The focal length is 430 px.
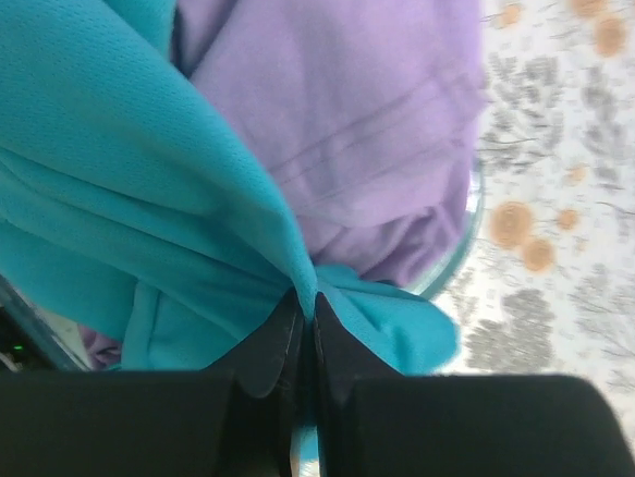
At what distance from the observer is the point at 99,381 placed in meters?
0.033

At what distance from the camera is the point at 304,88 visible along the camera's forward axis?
0.158 metres

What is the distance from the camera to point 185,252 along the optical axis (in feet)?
0.488

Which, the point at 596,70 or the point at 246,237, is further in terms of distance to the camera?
the point at 596,70

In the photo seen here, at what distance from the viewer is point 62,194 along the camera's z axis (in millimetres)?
136

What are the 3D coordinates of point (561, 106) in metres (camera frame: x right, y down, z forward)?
(0.191, -0.103, 0.337)

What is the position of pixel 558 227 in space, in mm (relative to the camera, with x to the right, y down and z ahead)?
(203, -10, 362)

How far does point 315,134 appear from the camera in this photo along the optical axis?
0.543ft

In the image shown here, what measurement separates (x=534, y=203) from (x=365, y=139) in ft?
0.790

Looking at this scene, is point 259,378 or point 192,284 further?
point 192,284

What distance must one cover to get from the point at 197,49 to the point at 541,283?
1.118ft

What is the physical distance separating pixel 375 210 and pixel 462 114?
5.3 centimetres

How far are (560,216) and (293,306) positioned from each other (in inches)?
12.55

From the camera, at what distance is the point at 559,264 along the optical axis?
1.216ft

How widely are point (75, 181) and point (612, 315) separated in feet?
1.472

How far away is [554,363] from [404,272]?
9.89 inches

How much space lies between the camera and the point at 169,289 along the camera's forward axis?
0.157 metres

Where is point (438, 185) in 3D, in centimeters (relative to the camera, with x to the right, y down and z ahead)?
(5.8, -2.5, 20.7)

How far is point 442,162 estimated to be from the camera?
7.59 inches

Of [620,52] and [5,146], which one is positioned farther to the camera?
[620,52]

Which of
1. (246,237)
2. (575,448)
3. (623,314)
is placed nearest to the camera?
(575,448)

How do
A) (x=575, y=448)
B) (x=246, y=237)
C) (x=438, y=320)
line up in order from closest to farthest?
(x=575, y=448) < (x=246, y=237) < (x=438, y=320)

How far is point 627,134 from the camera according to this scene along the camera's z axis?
357 mm
